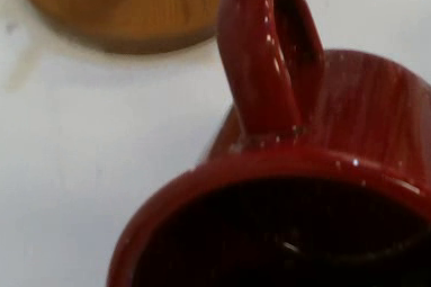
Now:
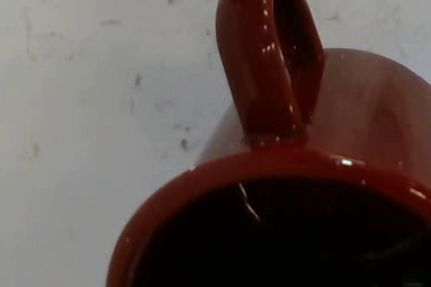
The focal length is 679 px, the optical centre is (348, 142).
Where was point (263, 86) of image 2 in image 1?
moved
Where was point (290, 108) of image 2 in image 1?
moved
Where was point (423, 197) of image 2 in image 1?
moved
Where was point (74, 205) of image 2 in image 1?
out of view
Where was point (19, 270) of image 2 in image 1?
out of view
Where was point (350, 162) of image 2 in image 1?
moved
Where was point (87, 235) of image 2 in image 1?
out of view
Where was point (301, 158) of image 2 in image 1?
moved
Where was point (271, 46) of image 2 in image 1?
moved
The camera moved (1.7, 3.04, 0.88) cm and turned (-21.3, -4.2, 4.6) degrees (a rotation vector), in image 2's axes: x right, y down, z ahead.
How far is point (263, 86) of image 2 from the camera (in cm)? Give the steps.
Match in image 1: it moved, so can't triangulate
Depth by eye ≈ 13.3 cm
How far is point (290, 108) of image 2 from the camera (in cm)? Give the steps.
Match in image 1: it moved, so can't triangulate
Depth by eye ≈ 13.6 cm
